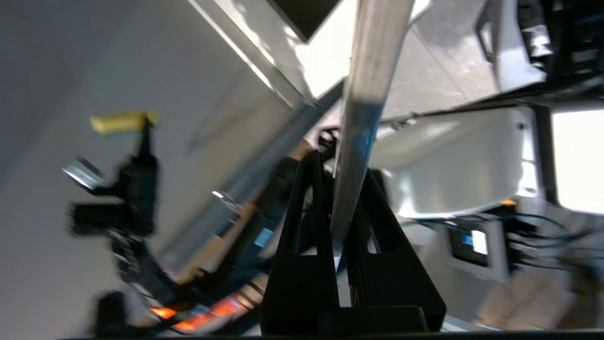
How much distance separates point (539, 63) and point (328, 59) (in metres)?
0.72

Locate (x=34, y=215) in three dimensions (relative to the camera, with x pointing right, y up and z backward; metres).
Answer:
(-0.555, -0.094, -0.622)

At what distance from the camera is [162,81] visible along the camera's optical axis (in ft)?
2.31

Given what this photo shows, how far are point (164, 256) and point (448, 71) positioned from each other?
1396 millimetres

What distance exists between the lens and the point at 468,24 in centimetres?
120.0

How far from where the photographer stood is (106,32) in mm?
661

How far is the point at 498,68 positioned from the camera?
3.359 feet

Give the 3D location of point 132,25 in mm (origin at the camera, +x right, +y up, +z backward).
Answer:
(-391, 331, -694)

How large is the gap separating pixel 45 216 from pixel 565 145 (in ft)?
3.01

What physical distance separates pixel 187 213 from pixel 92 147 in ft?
0.82

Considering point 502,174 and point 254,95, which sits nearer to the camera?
point 502,174

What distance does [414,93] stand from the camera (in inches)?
64.68

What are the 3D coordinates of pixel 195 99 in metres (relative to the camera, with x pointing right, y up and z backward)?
(-0.263, 0.170, -0.741)

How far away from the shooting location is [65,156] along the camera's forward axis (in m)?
0.63

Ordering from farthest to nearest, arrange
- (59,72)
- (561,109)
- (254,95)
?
(254,95), (59,72), (561,109)

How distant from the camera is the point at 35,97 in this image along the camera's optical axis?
60.4 centimetres

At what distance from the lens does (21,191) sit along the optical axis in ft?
2.01

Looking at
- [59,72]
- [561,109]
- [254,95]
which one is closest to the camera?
[561,109]

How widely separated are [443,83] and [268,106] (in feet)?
3.46

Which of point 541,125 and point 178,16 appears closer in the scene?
point 541,125

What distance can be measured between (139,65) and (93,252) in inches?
16.83

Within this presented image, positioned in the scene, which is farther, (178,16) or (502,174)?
(178,16)

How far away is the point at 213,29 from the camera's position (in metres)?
0.76
